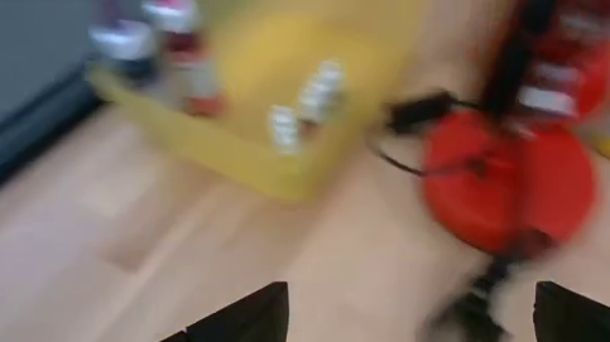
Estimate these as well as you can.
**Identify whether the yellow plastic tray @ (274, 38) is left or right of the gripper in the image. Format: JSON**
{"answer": "left"}

